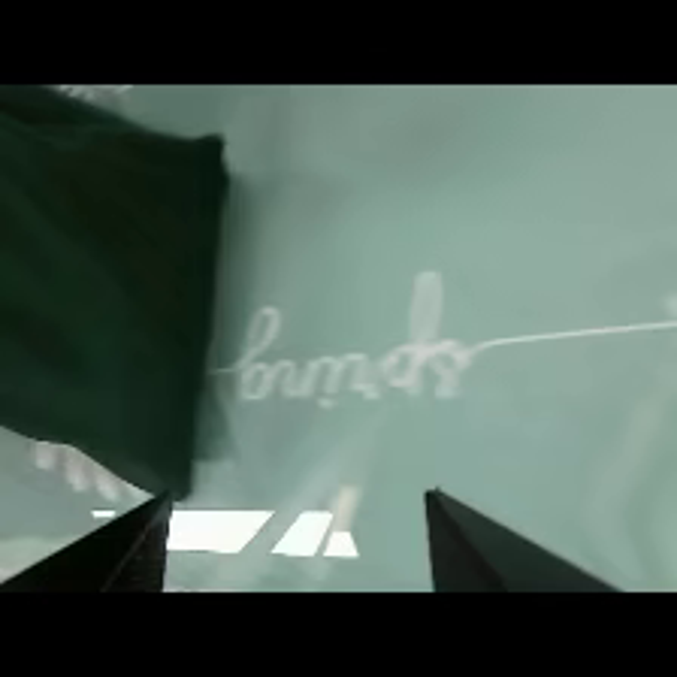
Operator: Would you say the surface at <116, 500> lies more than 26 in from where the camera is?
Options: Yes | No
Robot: No
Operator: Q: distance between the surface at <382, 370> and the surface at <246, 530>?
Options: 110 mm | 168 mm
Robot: 110 mm
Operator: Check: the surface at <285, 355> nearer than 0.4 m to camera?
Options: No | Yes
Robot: Yes
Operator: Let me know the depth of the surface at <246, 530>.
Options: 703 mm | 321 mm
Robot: 321 mm
